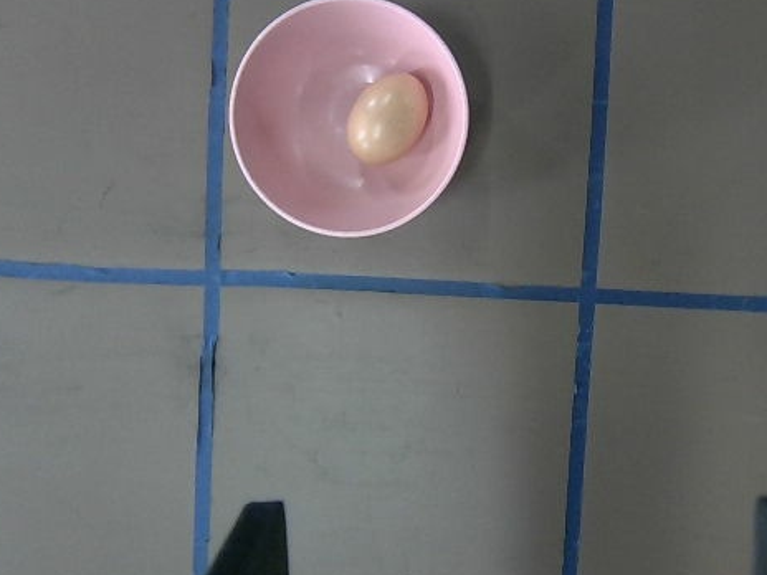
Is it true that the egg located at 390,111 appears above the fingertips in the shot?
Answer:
Yes.
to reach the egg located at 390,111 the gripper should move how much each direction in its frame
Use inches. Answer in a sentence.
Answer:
Shift 2.0 inches to the left, 4.1 inches up and 12.3 inches forward.
